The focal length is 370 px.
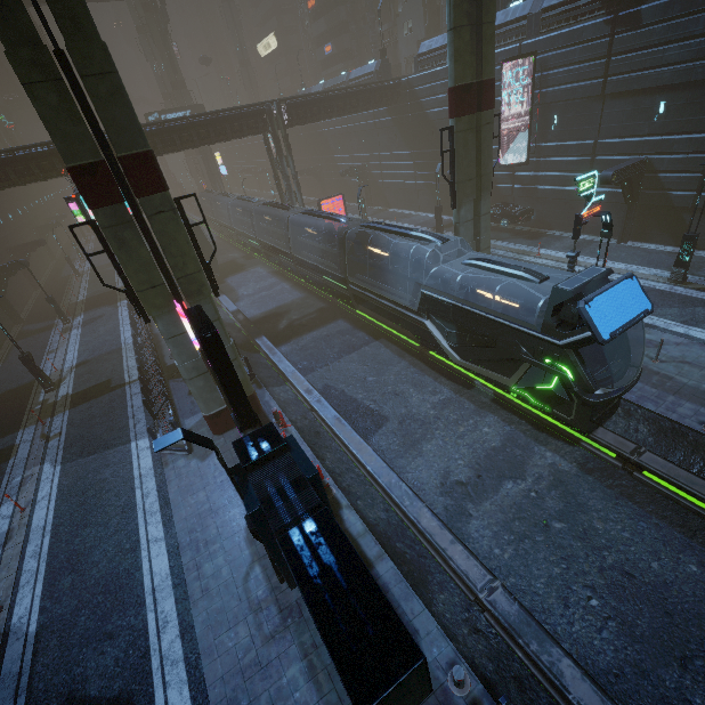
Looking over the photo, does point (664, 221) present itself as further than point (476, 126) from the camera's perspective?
Yes

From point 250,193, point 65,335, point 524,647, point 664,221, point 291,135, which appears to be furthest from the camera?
point 250,193

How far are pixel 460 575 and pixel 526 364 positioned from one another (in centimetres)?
719

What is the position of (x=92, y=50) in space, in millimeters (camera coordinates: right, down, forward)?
(-6436, -7480, 9209)

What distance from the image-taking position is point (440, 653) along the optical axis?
7891 mm

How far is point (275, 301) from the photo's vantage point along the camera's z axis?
29.2m

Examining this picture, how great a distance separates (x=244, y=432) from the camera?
37.4 feet

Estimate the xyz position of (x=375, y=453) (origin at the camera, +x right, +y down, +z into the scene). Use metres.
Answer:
(0.87, 3.73, 13.37)

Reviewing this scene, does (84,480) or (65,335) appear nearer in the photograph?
(84,480)

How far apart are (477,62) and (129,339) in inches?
1007

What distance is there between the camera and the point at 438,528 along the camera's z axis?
10.6 m

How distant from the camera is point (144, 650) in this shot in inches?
355

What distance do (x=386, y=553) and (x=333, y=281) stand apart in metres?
16.8

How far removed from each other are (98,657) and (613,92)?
33.7 m

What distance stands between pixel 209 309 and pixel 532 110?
2612 cm

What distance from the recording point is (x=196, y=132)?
92.3ft

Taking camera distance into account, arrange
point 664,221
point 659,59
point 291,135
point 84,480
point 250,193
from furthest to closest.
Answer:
1. point 250,193
2. point 291,135
3. point 664,221
4. point 659,59
5. point 84,480

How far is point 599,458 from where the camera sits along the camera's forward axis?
1232 centimetres

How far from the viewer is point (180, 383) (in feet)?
63.3

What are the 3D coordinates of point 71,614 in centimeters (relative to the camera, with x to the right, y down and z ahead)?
(-783, 731, 1013)

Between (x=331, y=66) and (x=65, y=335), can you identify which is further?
(x=331, y=66)

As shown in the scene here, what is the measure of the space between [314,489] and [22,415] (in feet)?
65.7

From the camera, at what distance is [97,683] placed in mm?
8616
